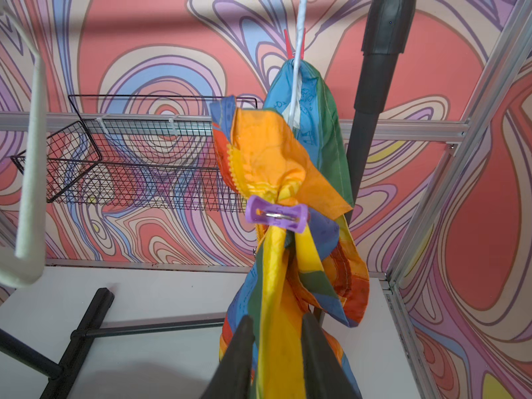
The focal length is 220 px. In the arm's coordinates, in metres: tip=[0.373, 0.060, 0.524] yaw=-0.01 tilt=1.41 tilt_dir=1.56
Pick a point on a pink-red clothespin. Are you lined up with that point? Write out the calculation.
Pink-red clothespin: pixel (288, 42)
Spot straight below the gripper: (277, 330)
Error right in the picture ≈ 0.016 m
Error up in the picture ≈ 0.430 m
Picture right, in the arm's axes = (cos(yaw), sin(yaw)) = (cos(-0.01), sin(-0.01)) = (1.000, -0.010)
Picture up, in the arm's axes = (-sin(yaw), cos(yaw)) = (0.010, 1.000)
Move = error right × picture right + error up × picture up = 0.016 × (1.000, -0.010) + 0.430 × (0.010, 1.000) = (0.020, 0.430) m
Goal = tip + move = (0.373, 0.060) + (0.020, 0.430) = (0.393, 0.490) m
Distance to move = √(0.020² + 0.430²) = 0.430 m
Lined up (within 0.02 m)? 0.430 ≥ 0.02, so no
